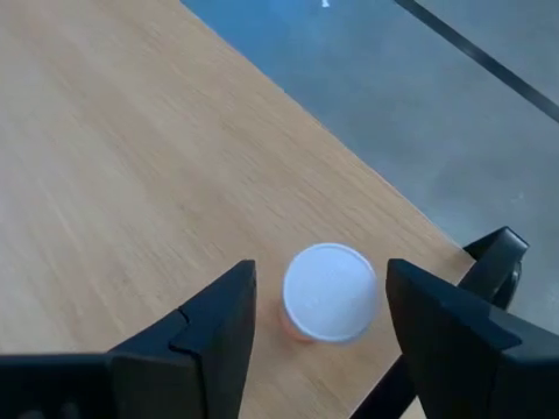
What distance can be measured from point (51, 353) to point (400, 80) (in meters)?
1.506

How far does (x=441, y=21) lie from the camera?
1559mm

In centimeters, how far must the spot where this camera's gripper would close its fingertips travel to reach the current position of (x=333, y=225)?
6.4

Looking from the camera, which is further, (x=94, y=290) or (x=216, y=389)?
(x=94, y=290)

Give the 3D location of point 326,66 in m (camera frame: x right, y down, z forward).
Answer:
(0.181, -0.546, 1.438)

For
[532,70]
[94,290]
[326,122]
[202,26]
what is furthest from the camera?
[532,70]

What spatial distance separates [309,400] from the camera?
145 millimetres

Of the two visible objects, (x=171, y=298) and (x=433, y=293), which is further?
(x=171, y=298)

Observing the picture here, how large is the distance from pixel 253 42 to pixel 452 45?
0.811 metres

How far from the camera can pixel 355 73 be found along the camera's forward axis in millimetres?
1434

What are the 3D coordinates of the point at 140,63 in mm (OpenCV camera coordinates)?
(-70, -74, 192)

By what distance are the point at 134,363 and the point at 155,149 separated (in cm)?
14.9

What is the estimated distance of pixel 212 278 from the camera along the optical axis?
0.519ft

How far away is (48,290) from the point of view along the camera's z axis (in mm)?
153

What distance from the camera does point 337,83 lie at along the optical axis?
55.65 inches

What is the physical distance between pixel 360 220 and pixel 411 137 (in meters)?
1.281

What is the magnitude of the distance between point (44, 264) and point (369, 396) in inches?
5.34

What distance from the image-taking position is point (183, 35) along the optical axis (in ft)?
0.656

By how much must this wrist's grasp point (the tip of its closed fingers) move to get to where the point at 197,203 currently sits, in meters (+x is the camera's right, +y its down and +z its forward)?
(-0.050, -0.021, 0.060)

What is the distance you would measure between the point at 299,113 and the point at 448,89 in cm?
146.5

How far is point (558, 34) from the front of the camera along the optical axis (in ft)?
5.154

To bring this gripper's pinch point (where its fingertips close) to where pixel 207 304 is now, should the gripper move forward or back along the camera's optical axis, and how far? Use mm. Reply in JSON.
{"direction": "back", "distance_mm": 32}

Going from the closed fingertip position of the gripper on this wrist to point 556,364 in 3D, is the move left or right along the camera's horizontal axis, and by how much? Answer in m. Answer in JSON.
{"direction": "right", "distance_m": 0.021}

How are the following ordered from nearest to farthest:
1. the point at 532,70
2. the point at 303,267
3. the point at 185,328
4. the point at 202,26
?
the point at 185,328, the point at 303,267, the point at 202,26, the point at 532,70

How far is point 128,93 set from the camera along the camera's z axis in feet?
0.607

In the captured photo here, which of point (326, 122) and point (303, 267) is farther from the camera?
point (326, 122)

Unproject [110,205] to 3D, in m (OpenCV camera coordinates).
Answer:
(-0.073, -0.002, 0.166)
